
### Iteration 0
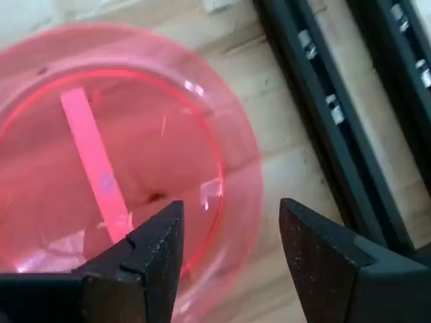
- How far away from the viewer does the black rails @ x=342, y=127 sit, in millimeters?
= 151
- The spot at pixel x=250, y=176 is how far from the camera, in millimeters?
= 158

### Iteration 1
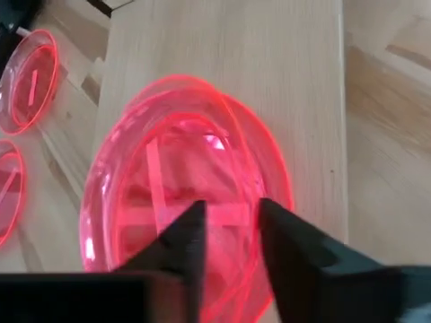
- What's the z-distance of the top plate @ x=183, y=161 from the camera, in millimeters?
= 181

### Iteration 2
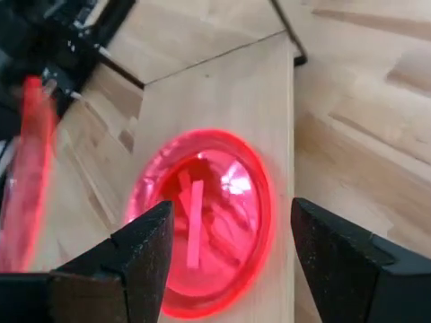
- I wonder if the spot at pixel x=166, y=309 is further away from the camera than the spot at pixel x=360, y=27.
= no
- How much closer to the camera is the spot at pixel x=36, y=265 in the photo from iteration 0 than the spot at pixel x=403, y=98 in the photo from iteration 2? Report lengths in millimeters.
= 98
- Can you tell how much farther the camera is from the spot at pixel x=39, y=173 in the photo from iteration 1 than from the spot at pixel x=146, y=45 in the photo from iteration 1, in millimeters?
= 131
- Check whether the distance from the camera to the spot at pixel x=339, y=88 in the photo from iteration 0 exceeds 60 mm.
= yes
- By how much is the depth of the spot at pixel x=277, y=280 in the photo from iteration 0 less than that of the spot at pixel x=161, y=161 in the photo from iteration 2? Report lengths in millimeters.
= 131
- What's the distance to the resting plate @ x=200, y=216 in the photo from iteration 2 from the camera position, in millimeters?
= 248
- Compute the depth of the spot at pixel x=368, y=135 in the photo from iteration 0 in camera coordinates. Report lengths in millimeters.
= 163
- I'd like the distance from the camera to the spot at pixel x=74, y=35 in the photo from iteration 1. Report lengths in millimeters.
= 383
